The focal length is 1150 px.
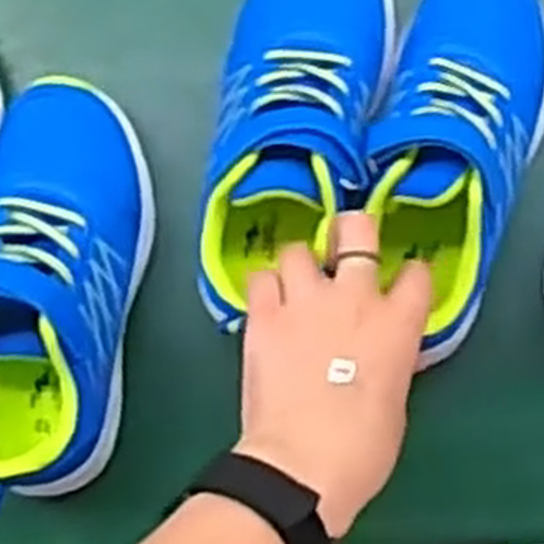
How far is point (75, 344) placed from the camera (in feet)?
1.801

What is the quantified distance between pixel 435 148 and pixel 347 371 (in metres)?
0.114

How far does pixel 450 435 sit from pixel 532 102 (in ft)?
0.575

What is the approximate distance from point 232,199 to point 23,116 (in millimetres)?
121

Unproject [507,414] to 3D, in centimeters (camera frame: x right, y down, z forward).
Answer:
(12.3, 7.4, 59.2)

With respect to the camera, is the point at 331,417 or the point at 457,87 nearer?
the point at 331,417

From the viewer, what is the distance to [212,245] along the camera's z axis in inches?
21.87

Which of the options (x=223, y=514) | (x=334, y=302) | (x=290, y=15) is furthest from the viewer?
(x=290, y=15)

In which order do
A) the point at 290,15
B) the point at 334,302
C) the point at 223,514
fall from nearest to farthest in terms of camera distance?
the point at 223,514, the point at 334,302, the point at 290,15

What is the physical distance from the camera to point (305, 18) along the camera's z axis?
0.576 m

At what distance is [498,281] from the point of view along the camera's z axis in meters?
0.590

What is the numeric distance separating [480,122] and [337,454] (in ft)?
0.570

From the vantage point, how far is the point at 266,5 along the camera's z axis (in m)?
0.583

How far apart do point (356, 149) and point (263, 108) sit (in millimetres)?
50

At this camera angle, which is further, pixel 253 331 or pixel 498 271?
pixel 498 271

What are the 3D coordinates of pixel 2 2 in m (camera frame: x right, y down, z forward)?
(-0.145, -0.146, 0.638)

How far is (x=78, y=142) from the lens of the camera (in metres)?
0.586

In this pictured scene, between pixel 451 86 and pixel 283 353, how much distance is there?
15.5cm

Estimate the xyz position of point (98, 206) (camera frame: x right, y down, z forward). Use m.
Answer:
(-0.085, -0.032, 0.575)

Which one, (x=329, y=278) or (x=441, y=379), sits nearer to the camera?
(x=329, y=278)

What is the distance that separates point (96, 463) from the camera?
59.1 cm

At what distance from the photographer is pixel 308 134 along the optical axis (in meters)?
0.529

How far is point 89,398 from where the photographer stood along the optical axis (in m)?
0.560
